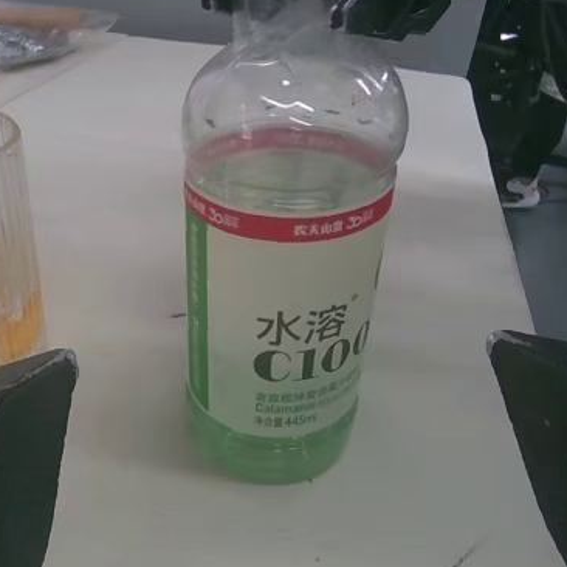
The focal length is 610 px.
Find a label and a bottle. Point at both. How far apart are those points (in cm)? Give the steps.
Label: at (281, 285), depth ≈ 17.1 cm
Bottle: at (295, 118), depth ≈ 15.2 cm
Offset in the image plane ≈ 4.1 cm
Depth offset = 17.1 - 15.2 = 1.9 cm
Straight-line distance = √(offset in the image plane² + depth offset²) = √(4.1² + 1.9²) = 4.5 cm
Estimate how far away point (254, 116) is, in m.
0.15
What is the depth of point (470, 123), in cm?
52.5
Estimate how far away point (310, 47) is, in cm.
14.9
